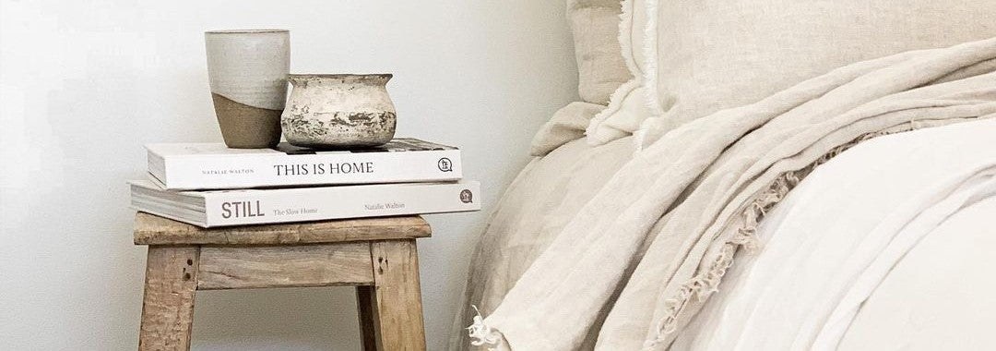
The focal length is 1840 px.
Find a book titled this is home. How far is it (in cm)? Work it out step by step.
Location: (298, 164)
Opposite edges: (148, 167), (459, 162)
Size in pixels = √((459 − 148)² + (167 − 162)²) = 311 px
True size ≈ 29.3 cm
Depth = focal length × true size / size in pixels = 1840 × 29.3 / 311 = 173.4 cm
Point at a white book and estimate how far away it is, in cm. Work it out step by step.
Location: (305, 203)
Opposite edges: (132, 203), (478, 198)
Size in pixels = √((478 − 132)² + (203 − 198)²) = 346 px
True size ≈ 32.5 cm
Depth = focal length × true size / size in pixels = 1840 × 32.5 / 346 = 172.8 cm
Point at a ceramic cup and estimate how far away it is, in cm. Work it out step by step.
Location: (248, 84)
Opposite edges: (247, 30), (250, 148)
Size in pixels = √((250 − 247)² + (148 − 30)²) = 118 px
True size ≈ 11.7 cm
Depth = focal length × true size / size in pixels = 1840 × 11.7 / 118 = 182.4 cm
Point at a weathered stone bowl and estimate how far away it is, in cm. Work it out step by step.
Location: (338, 111)
Opposite edges: (283, 113), (394, 110)
Size in pixels = √((394 − 283)² + (113 − 110)²) = 111 px
True size ≈ 10.7 cm
Depth = focal length × true size / size in pixels = 1840 × 10.7 / 111 = 177.4 cm
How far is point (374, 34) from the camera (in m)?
2.139
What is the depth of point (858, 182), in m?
1.349
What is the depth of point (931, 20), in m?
1.654
